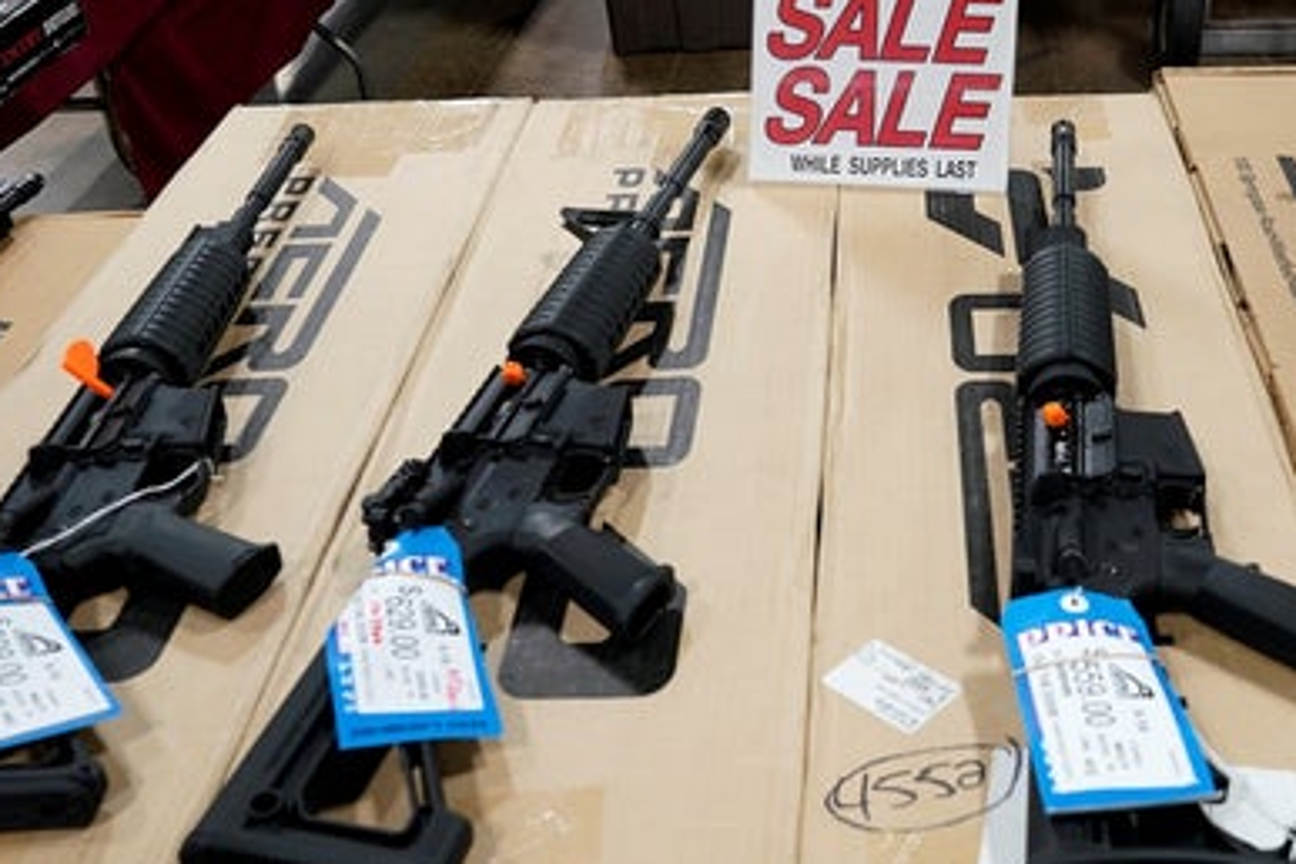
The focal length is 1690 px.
Query: What's the spatial distance between the white price sticker located at (892, 684) and the point at (353, 152)?
Result: about 84.4 cm
Query: Can you tell if the point at (1103, 631) is closer to the camera than the point at (1294, 333)?
Result: yes
Query: Looking at this photo, what's the depth of the point at (1244, 500)?
Result: about 108.3 cm
Query: depth of the point at (353, 152)
Result: about 154.2 cm
